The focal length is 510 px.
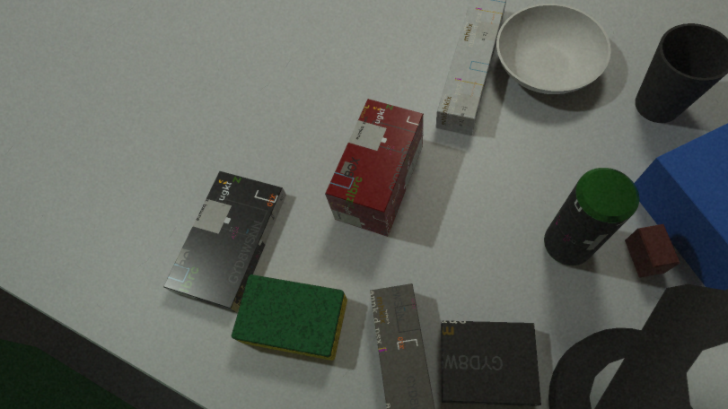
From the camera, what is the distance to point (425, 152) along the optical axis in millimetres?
625

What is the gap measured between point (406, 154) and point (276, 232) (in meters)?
0.179

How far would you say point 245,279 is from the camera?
1.854ft

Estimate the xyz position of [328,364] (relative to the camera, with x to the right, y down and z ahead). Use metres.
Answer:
(-0.036, 0.166, 0.535)

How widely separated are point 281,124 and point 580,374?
0.444 metres

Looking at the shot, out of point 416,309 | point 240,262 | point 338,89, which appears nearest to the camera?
point 416,309

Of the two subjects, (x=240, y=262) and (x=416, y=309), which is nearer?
(x=416, y=309)

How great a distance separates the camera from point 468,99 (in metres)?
0.606

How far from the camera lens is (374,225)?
0.566 m

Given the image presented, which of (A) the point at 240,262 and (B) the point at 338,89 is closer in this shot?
(A) the point at 240,262

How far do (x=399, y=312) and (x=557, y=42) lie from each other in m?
0.417

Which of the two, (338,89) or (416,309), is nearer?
(416,309)

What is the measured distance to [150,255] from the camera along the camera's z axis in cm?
60.4

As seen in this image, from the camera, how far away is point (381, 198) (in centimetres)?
52.5

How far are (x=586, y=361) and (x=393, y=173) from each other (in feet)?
0.850

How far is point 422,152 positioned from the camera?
62.5 centimetres

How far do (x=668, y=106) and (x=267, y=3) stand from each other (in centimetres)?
54.7

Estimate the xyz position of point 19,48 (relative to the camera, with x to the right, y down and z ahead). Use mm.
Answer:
(-501, -227, 756)

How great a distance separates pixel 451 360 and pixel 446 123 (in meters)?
0.278

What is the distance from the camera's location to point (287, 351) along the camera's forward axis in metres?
0.533

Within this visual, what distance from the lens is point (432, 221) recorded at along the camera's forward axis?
58.8cm

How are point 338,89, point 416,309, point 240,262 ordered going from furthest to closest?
point 338,89 > point 240,262 > point 416,309

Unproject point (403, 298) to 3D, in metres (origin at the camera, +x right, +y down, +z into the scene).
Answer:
(0.040, 0.095, 0.518)
